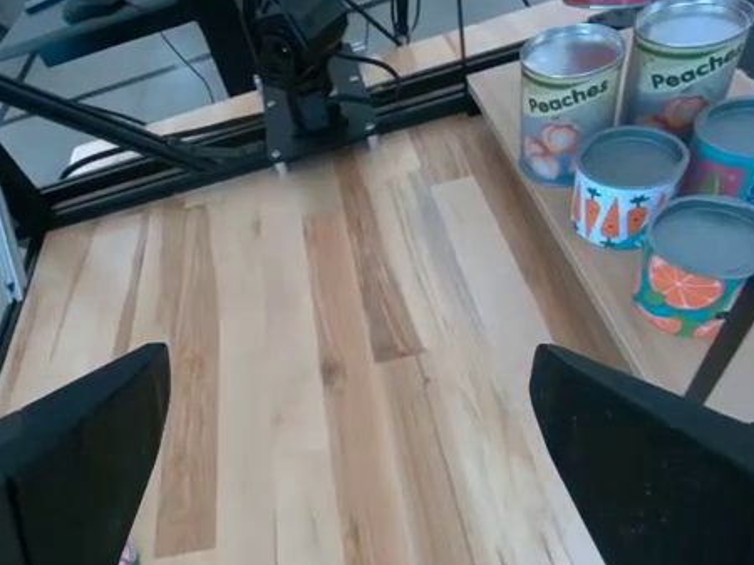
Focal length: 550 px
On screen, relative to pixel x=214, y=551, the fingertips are higher.
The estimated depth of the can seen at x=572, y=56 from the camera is 14.9 inches.
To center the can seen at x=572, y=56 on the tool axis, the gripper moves 7.0 inches to the right and 2.7 inches up.
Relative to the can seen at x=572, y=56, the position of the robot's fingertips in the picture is lower.
